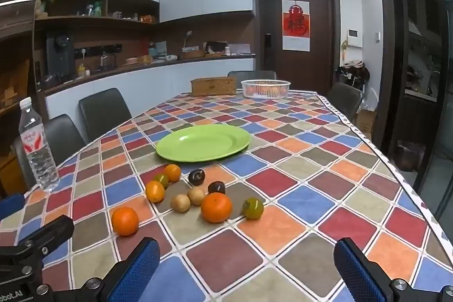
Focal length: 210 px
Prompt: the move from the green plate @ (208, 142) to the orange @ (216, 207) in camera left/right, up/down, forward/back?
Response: right by 5.5 centimeters, down by 12.1 centimeters, back by 24.5 centimeters

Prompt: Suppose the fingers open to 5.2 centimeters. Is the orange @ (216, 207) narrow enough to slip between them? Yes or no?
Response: yes

